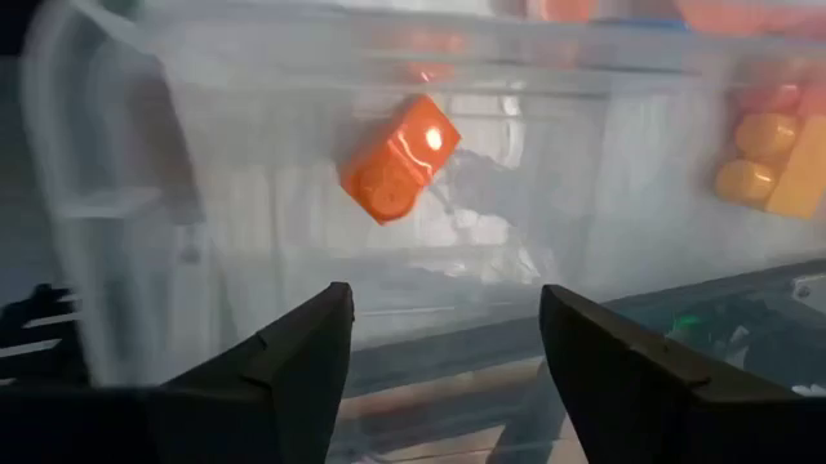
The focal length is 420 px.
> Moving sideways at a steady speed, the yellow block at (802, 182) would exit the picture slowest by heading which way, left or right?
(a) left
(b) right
(a)
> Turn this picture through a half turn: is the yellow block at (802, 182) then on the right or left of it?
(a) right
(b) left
(b)
